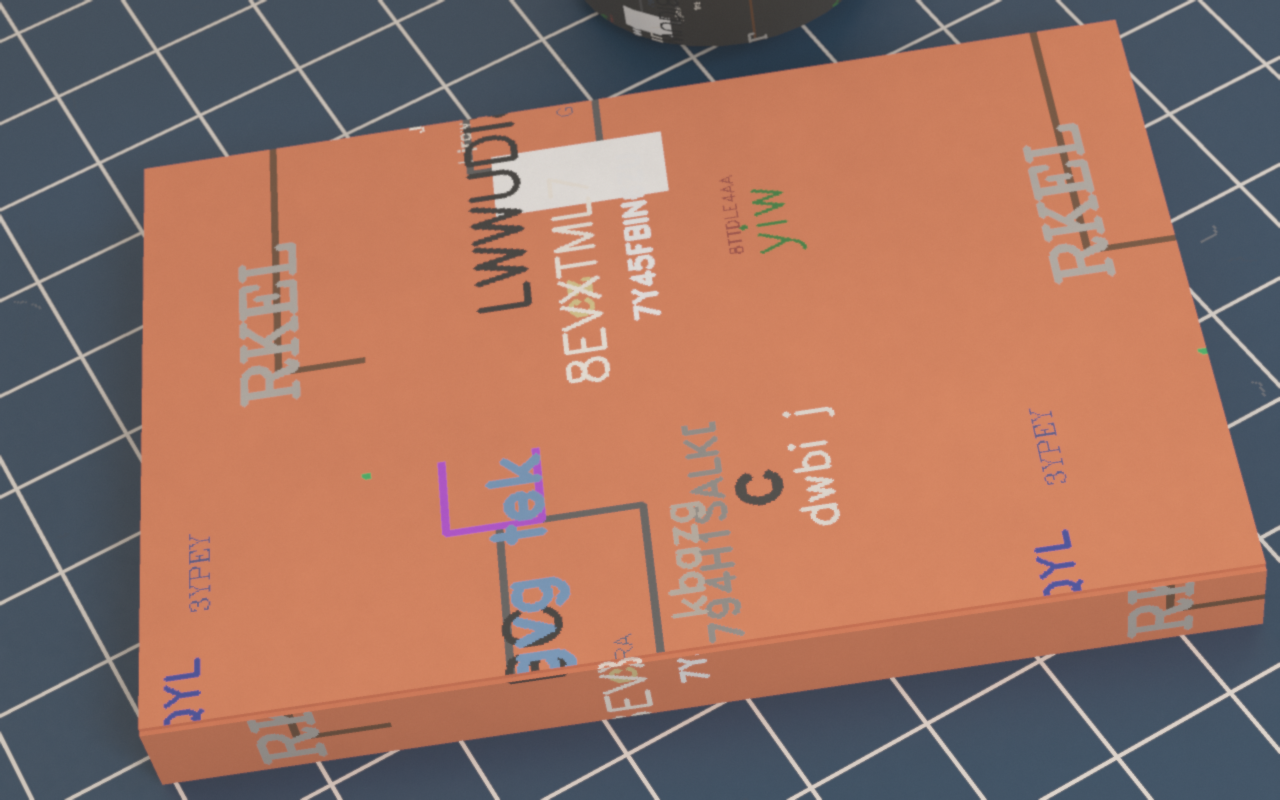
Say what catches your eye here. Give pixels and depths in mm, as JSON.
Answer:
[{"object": "book", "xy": [672, 407], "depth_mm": 605}]

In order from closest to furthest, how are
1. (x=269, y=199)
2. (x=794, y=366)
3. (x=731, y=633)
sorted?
1. (x=731, y=633)
2. (x=794, y=366)
3. (x=269, y=199)

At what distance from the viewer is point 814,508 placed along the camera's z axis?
586 mm

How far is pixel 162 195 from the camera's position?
2.161 feet

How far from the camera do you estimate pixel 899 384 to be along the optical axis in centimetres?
60.2

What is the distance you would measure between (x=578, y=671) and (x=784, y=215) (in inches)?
4.64

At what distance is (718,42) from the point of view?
2.242 feet

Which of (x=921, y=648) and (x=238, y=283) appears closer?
(x=921, y=648)

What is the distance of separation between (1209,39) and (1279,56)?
0.64 inches

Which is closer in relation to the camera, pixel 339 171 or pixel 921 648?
pixel 921 648

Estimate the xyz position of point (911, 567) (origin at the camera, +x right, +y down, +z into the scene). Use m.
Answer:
(0.052, 0.032, 0.574)

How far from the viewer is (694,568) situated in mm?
580

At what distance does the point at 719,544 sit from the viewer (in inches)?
22.96

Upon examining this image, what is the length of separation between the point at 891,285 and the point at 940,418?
36 millimetres

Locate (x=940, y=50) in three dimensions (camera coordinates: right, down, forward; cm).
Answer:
(6.6, -7.6, 65.7)

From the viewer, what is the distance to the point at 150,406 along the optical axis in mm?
622

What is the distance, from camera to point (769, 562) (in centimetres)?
57.9

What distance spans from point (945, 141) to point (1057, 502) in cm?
9.8
